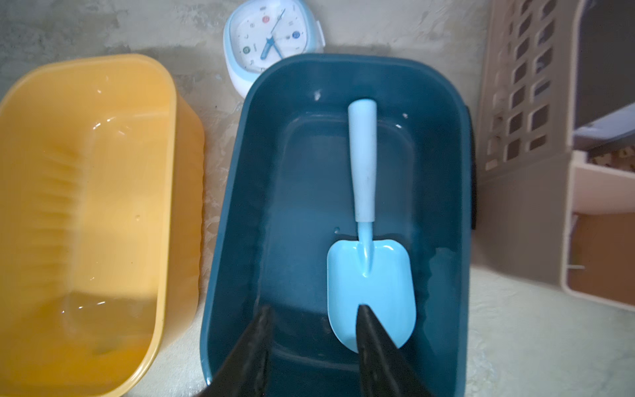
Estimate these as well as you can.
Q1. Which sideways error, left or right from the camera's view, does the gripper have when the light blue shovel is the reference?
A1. left

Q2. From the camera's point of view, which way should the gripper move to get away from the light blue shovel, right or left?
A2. left

